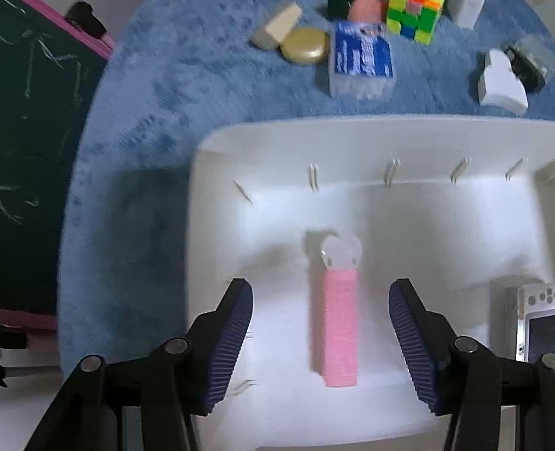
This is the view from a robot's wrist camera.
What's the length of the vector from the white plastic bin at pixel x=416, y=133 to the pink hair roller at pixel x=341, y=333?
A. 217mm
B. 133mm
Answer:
B
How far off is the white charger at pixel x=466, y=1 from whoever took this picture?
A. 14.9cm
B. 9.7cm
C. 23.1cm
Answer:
C
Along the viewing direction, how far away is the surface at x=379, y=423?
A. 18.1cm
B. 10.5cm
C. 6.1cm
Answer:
A
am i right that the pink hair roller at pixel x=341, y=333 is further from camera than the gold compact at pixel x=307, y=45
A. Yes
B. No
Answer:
B
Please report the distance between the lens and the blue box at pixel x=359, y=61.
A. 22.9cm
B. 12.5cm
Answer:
A
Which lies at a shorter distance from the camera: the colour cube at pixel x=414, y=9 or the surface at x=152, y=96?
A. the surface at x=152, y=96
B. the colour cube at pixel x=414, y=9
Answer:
B
